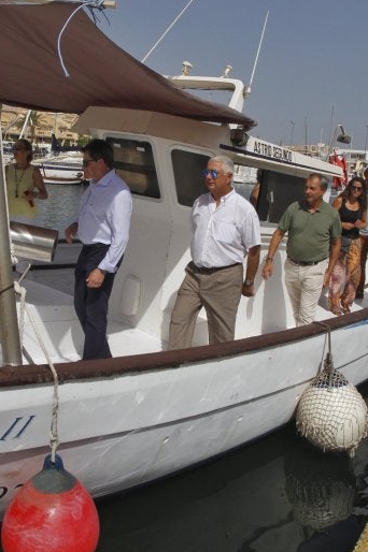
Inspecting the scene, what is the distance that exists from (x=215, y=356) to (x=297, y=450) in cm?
197

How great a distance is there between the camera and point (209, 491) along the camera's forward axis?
4.80 metres

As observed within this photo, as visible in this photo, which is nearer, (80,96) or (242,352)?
(242,352)

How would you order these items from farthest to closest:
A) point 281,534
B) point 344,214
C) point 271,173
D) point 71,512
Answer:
point 344,214 > point 271,173 > point 281,534 > point 71,512

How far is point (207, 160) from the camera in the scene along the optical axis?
5.06 metres

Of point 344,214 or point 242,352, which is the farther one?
point 344,214

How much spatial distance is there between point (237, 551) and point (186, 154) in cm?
296

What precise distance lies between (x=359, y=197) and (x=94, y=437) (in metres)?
4.84

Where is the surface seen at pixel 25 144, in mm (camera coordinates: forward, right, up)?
(6191, -1635, 1357)

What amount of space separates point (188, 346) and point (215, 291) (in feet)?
1.74

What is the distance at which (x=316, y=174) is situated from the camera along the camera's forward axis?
18.4ft

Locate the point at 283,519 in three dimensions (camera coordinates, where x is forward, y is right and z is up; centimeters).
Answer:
(471, 74, -180)

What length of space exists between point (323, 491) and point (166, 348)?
5.66ft

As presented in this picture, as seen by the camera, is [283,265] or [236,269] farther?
[283,265]

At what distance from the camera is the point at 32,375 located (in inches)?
127

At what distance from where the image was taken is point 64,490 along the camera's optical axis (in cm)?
323

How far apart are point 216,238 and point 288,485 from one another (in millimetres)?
2152

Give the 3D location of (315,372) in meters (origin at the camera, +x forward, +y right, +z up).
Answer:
(5.42, 1.14, -0.83)

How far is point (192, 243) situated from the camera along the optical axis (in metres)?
4.68

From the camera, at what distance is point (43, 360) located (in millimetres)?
4440

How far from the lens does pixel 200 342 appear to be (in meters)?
5.20

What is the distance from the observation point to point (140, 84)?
4.01 m

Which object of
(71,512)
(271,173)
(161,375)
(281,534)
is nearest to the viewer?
(71,512)
